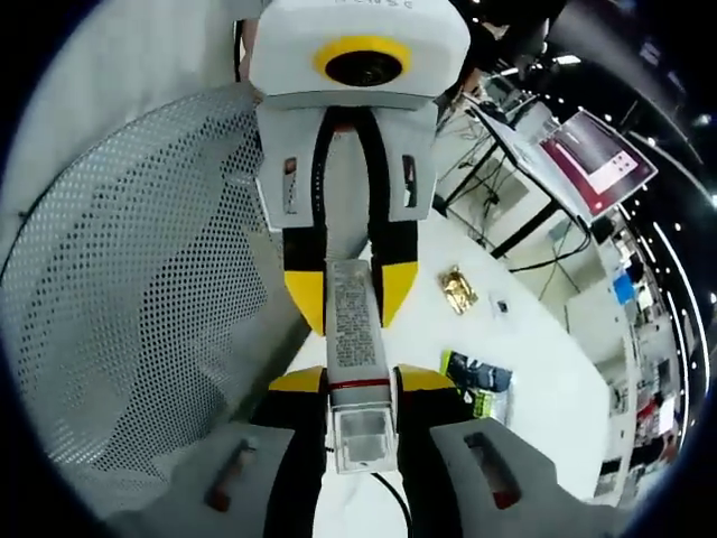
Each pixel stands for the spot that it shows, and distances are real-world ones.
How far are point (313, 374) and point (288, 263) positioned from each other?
54 millimetres

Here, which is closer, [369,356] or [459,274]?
[369,356]

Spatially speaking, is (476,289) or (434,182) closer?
(434,182)

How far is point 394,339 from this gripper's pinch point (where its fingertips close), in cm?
11.5

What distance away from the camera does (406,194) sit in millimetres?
114

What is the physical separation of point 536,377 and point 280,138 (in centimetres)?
47.0

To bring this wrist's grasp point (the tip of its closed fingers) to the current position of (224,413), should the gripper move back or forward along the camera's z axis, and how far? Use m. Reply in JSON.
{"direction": "forward", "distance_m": 0.020}

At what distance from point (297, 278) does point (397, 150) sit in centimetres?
8.0

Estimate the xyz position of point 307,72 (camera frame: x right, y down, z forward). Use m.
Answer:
(-0.017, -0.063, 0.057)

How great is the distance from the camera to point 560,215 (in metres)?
1.346

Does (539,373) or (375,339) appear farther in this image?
(539,373)

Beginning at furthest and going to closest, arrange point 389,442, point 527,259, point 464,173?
point 527,259
point 464,173
point 389,442

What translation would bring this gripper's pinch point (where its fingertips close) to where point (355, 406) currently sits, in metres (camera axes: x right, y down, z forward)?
(-0.013, 0.005, -0.039)

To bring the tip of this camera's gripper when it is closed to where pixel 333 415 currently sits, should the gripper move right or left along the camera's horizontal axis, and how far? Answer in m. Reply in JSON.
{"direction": "left", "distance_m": 0.023}

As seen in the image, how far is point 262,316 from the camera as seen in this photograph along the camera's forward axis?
7.72 inches

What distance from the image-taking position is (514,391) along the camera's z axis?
26.0 centimetres

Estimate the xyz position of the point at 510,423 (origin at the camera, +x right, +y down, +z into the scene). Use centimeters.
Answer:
(21.2, 22.4, 22.8)

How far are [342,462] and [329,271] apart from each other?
4.15 inches

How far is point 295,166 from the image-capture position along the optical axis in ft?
0.327

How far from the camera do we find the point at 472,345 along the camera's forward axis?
273 mm

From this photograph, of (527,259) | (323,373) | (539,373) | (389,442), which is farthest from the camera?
(527,259)

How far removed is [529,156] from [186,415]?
596mm

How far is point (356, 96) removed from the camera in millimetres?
77

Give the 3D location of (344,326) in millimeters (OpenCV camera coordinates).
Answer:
(-8, 31, 118)

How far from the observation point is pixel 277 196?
102 millimetres

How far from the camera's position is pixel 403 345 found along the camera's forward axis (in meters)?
0.237

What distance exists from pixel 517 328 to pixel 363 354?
0.354 m
